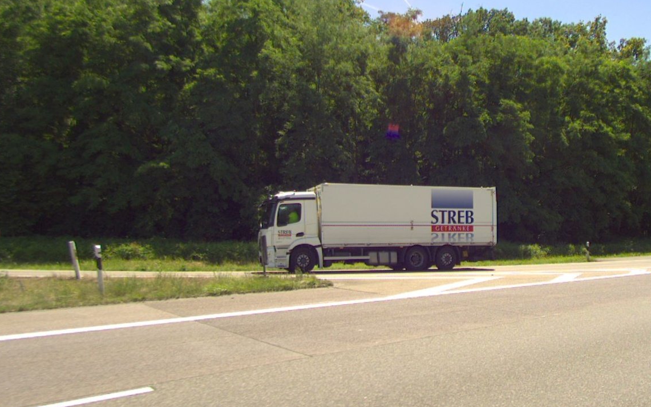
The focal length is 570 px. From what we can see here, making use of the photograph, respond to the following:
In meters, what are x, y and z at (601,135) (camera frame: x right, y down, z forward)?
(20.57, -4.94, 40.81)

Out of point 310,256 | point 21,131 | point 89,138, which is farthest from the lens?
point 21,131

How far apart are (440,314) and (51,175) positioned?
3022 cm

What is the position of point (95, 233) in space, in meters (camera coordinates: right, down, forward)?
(-12.92, 1.68, 33.42)

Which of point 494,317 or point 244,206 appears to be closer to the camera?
point 494,317

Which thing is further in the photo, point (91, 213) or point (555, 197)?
point (555, 197)

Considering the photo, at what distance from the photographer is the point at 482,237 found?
75.4 feet

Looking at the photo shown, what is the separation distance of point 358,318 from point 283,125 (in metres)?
30.5

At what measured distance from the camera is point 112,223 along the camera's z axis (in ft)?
110

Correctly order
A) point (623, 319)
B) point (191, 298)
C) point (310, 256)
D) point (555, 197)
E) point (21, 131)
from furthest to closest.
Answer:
point (555, 197) > point (21, 131) > point (310, 256) > point (191, 298) > point (623, 319)

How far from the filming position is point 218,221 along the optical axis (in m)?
33.2

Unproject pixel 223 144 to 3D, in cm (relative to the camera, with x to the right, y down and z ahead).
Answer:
(-558, -317, 3247)

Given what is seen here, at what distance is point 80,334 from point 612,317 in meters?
8.29

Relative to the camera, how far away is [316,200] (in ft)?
70.3

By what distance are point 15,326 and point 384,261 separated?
14629 millimetres

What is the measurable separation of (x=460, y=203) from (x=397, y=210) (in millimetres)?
2770

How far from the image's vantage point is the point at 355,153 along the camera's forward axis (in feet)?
132

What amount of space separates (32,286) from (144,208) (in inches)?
859

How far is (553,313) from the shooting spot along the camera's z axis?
9484 mm

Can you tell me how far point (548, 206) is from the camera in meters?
38.5

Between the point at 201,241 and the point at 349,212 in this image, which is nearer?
the point at 349,212

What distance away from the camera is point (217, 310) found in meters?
10.5

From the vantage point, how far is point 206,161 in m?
31.1
